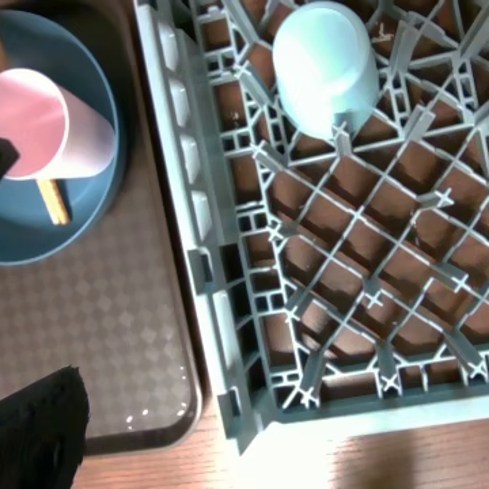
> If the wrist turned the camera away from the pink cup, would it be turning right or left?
right
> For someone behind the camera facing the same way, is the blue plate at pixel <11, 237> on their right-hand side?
no
